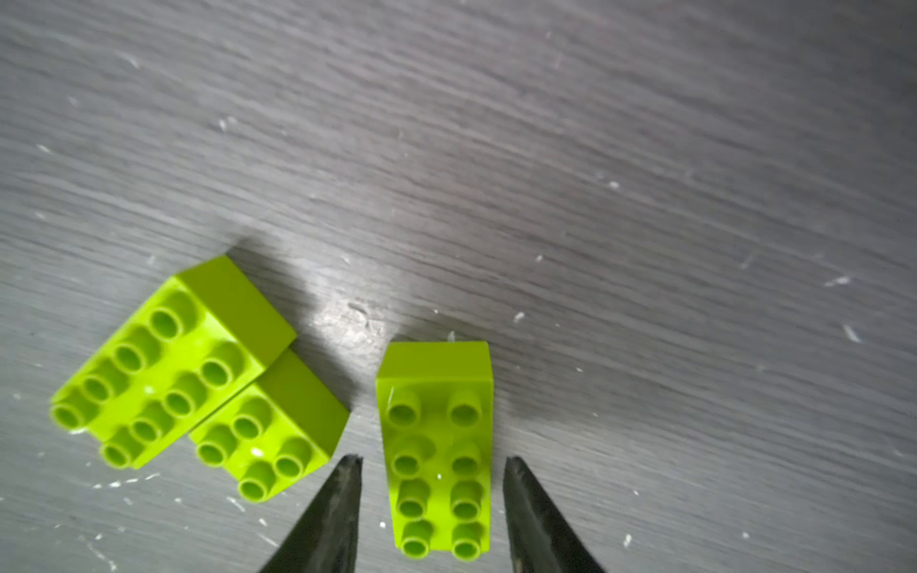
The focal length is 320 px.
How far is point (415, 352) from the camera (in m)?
0.10
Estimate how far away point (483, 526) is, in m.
0.10
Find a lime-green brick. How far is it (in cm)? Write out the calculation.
Pixel: (434, 380)
Opposite edges: (384, 450), (491, 450)
Size in pixels = 491 - 384 = 107 px
Real size ~ 3.0 cm
Distance = focal length * real size / size in pixels = 320 * 3.0 / 107 = 9.0 cm
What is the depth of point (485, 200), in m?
0.09
